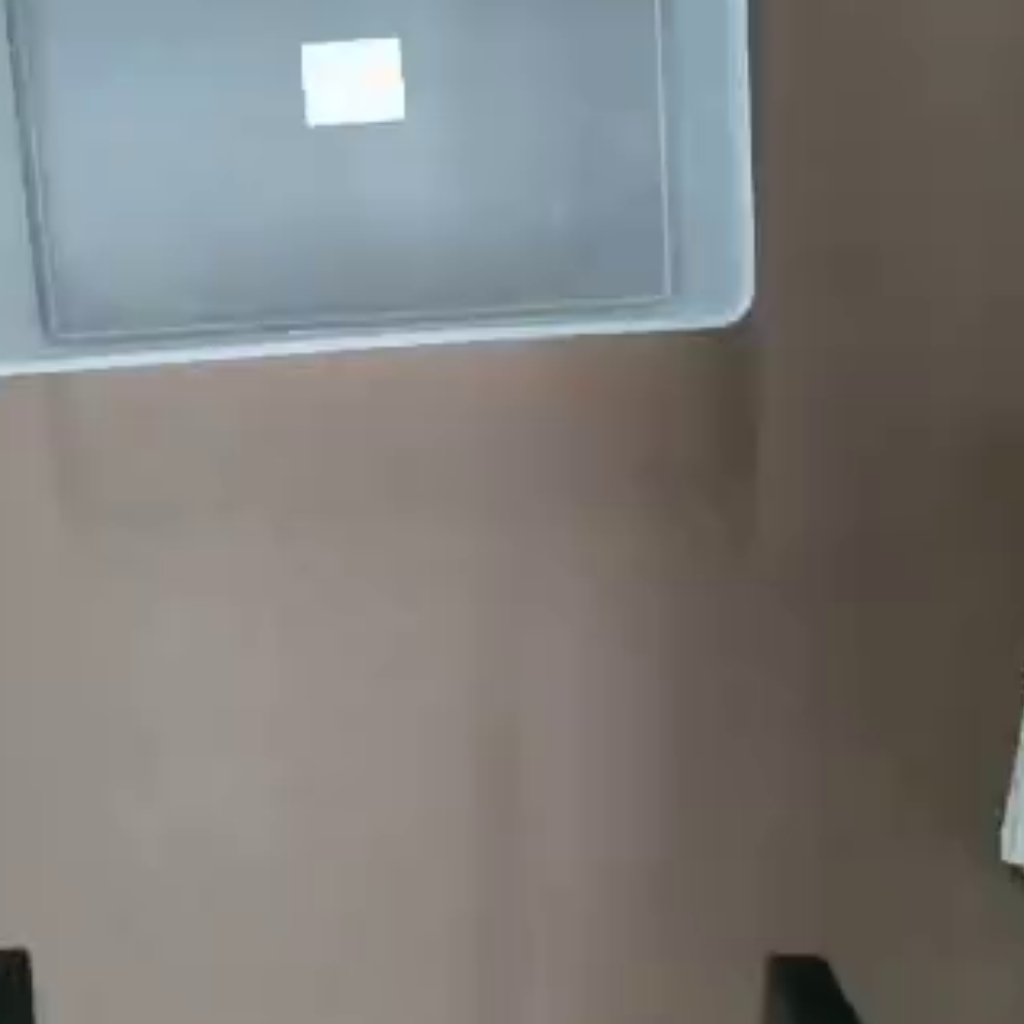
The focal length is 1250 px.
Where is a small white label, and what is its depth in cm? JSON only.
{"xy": [351, 72], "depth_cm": 56.6}
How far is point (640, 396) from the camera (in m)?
0.590
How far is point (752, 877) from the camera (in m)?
0.628
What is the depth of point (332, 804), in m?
0.618
